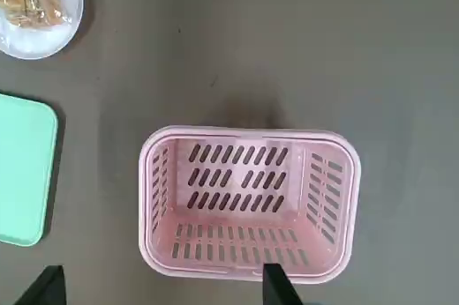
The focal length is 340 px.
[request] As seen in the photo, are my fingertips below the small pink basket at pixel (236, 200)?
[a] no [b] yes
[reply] b
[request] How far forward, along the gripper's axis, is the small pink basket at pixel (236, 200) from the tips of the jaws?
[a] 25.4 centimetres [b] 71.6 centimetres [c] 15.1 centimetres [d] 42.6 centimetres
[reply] d
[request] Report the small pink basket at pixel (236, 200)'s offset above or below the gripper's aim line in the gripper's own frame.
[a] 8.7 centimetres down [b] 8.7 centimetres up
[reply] a
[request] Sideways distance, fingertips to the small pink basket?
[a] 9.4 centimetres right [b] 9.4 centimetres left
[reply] a
